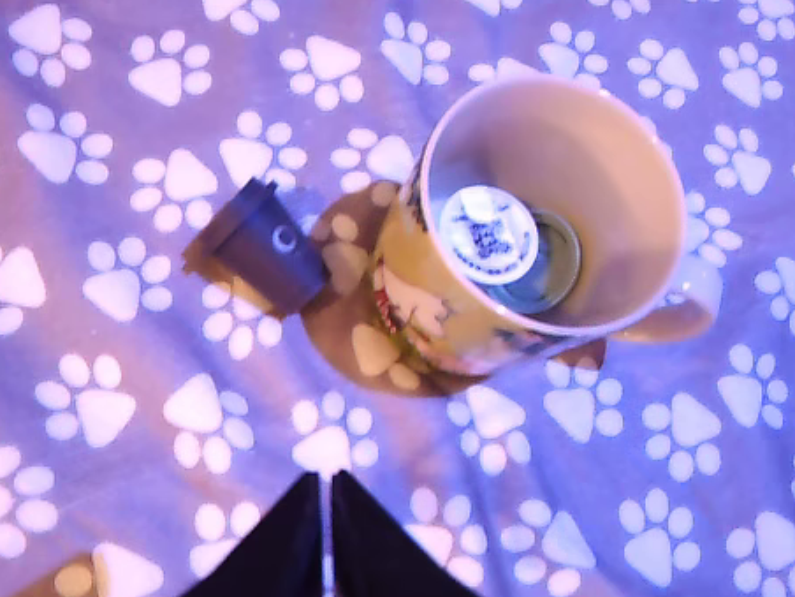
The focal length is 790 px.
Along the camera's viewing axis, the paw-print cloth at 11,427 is 25.7 centimeters out.
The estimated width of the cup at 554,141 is 9.3 centimeters.
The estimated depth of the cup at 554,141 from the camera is 26.2 centimeters.
